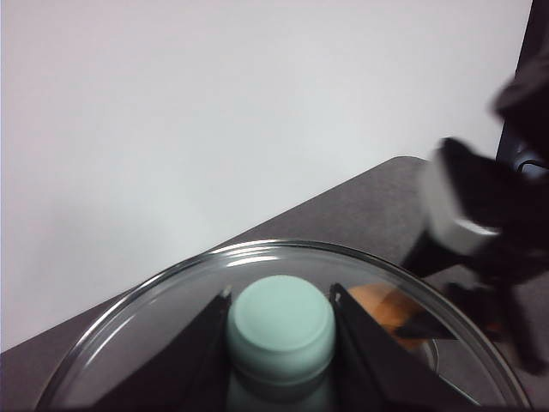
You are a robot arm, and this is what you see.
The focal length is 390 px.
In terms of distance to the camera, between the potato near <383, 307> and the spot at <420, 214> the larger belongs to the spot at <420, 214>.
The depth of the spot at <77, 135> is 54.6 cm.
The range from the camera to the spot at <200, 388> is 8.5 cm.
The spot at <447, 22> is more remote from the camera than the spot at <408, 364> by 90.7 cm.
Between the spot at <478, 307> and the spot at <117, 27>, the more distant from the lens is the spot at <117, 27>.
Between the spot at <117, 27> and the potato near <383, 307>, the distance is 53.1 cm.
The real-world distance between the spot at <408, 364> and the spot at <478, 307> is approximately 19.3 cm.
A straight line from the spot at <420, 214> to the spot at <77, 135> would be 66.5 cm long.
